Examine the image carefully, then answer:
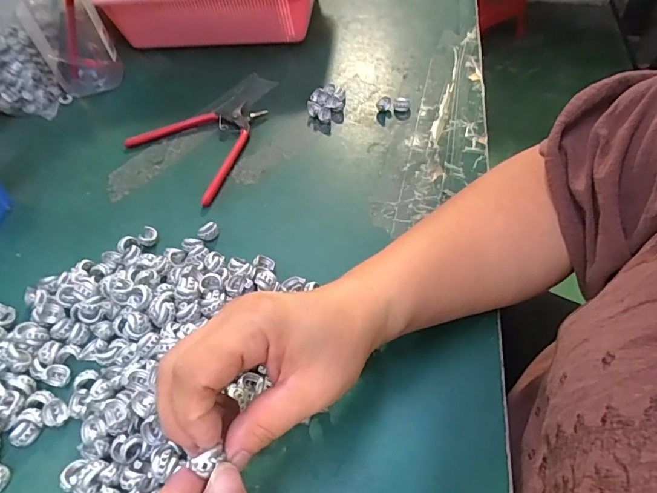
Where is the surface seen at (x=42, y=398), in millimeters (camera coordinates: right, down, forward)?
(-191, 102, 290)

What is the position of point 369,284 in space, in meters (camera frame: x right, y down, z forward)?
(0.023, 0.021, 0.245)

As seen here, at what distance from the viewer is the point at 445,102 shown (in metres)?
0.466

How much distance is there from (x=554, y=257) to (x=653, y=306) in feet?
0.323

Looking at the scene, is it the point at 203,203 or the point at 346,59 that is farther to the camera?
the point at 346,59

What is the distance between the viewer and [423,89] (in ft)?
1.580

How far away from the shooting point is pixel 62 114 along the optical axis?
51.2 centimetres

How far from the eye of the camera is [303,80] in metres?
0.510

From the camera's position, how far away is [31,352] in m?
0.313

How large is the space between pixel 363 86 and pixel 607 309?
366 mm

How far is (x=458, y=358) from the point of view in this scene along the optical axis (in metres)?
0.291

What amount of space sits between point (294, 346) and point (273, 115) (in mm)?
334

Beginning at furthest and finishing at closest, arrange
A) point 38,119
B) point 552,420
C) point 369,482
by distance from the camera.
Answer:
1. point 38,119
2. point 369,482
3. point 552,420

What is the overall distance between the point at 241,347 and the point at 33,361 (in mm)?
210

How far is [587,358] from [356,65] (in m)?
0.421

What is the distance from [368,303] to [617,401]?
118mm

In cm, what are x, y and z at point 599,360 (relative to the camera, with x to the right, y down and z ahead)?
(12.6, 5.3, 20.1)

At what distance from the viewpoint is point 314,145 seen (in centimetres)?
43.9

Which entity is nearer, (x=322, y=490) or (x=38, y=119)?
(x=322, y=490)

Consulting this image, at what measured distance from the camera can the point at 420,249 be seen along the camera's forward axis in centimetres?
26.7

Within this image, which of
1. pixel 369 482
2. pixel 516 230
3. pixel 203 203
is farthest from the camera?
pixel 203 203

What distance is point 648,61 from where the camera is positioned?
1.753 meters

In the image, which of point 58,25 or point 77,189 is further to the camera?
point 58,25
